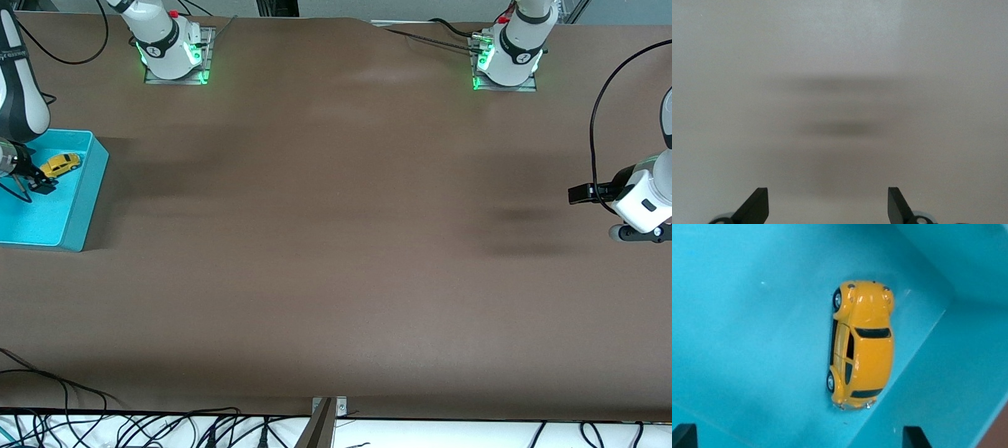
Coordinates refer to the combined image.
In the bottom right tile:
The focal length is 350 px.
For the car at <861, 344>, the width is 50 mm.
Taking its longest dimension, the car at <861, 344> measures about 107 mm.
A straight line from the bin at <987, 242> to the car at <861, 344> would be 115 mm long.
